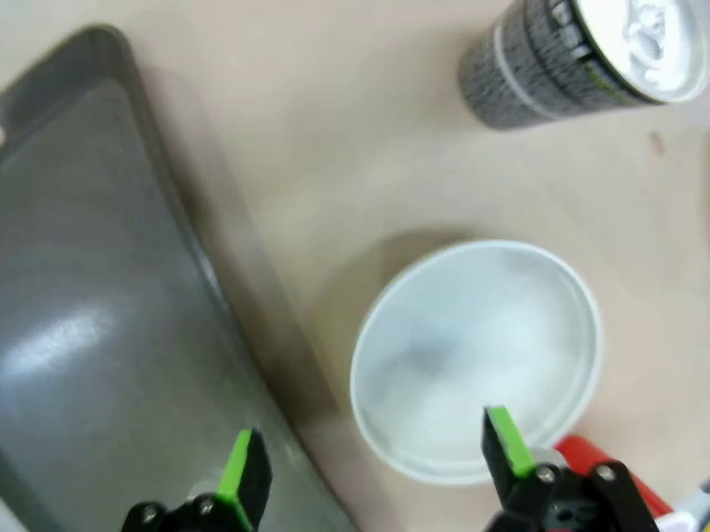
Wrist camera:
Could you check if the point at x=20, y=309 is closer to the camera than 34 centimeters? yes
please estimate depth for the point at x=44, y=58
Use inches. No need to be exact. approx. 6 inches
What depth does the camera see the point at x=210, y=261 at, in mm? approx. 183 millimeters
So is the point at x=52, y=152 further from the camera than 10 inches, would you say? no
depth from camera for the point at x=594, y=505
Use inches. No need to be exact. approx. 3 inches
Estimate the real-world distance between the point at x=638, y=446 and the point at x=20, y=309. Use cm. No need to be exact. approx. 47 centimeters
